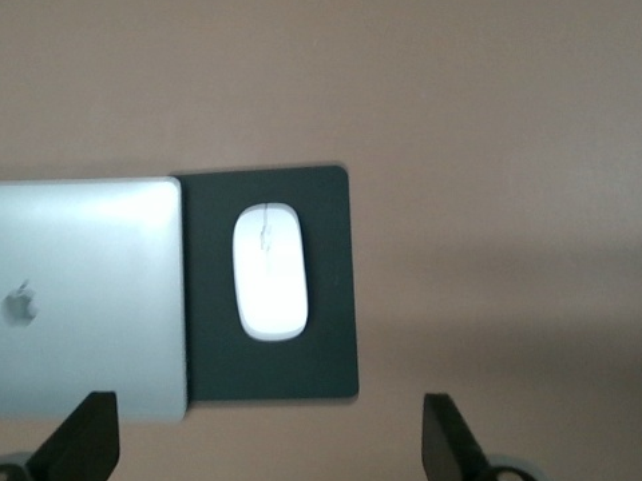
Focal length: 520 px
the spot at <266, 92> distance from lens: 0.448 m.
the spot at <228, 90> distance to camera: 0.449 m.
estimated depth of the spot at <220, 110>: 0.451 m.
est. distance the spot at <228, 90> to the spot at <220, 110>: 0.019 m.
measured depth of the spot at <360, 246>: 0.451 m.
